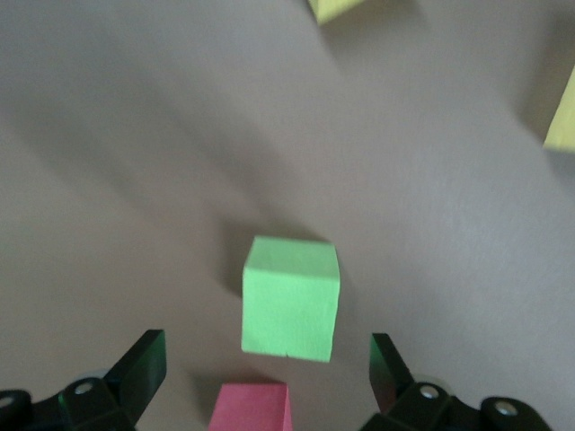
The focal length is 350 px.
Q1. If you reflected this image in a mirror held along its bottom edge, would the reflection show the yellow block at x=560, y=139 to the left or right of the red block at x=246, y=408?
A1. Right.

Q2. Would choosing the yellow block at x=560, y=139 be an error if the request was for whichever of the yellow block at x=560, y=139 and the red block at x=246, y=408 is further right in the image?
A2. No.

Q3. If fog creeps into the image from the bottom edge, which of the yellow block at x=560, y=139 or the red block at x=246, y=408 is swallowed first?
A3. The red block.

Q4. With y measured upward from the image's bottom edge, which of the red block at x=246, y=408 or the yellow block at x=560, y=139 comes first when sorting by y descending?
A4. The yellow block.

